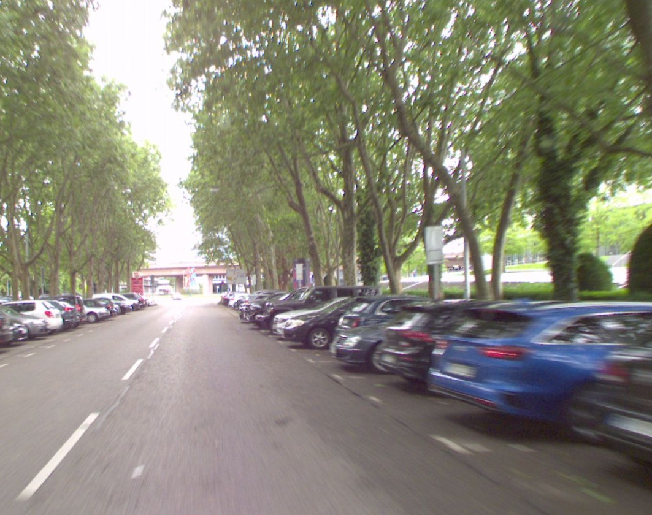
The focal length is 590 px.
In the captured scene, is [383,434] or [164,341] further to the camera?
[164,341]

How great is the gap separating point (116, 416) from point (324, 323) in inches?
383

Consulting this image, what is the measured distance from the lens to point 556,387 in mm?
6673

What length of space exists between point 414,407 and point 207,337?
1297 cm

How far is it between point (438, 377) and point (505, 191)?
98.5ft

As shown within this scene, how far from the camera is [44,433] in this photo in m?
6.11

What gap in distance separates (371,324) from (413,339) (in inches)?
185

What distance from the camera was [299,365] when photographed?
12734 mm

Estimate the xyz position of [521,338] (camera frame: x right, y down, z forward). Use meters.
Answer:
(1.95, 0.86, 6.80)

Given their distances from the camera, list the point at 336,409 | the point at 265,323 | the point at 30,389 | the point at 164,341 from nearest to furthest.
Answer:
1. the point at 336,409
2. the point at 30,389
3. the point at 164,341
4. the point at 265,323

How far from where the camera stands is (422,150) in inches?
678

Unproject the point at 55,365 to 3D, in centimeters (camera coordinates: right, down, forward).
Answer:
(-612, 241, 1242)

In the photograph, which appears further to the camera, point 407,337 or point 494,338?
point 407,337

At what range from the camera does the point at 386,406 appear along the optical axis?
829cm

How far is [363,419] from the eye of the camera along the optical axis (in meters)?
7.45

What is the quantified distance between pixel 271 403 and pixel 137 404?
1.88 metres

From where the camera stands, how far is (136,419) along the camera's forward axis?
22.7 feet

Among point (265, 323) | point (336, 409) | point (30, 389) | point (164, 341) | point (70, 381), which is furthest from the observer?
point (265, 323)

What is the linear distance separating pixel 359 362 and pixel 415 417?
4252mm

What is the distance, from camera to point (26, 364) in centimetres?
1279

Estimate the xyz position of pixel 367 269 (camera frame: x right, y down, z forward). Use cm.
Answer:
(302, 111, 5280)

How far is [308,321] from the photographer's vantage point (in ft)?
54.5
